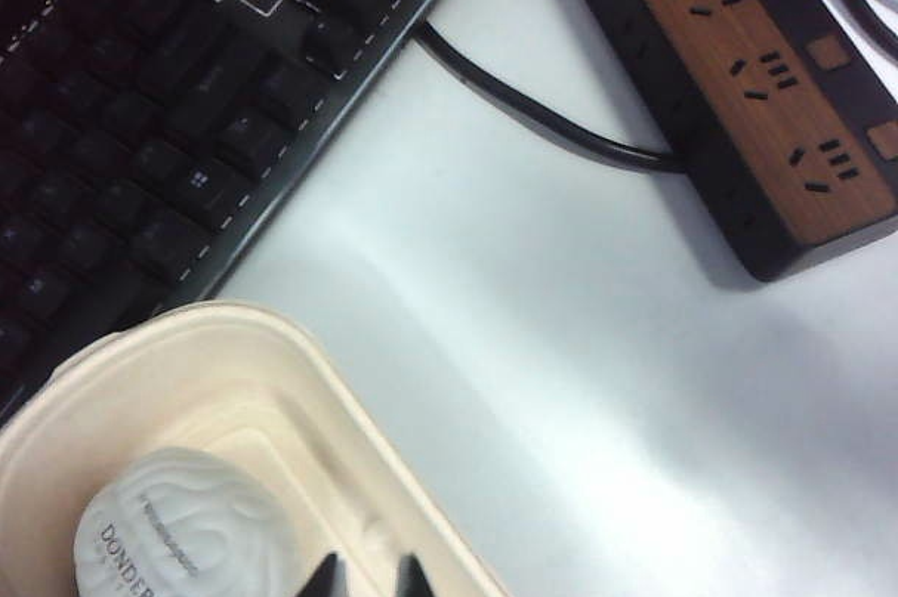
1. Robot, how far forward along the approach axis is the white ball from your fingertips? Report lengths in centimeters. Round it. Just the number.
6
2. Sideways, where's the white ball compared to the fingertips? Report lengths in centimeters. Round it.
6 left
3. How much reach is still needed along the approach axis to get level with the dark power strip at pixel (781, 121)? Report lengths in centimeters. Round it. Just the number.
19
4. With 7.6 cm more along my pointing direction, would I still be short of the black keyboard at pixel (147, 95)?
Yes.
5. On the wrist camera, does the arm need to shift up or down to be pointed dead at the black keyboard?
up
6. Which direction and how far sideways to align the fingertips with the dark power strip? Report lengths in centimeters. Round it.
13 right
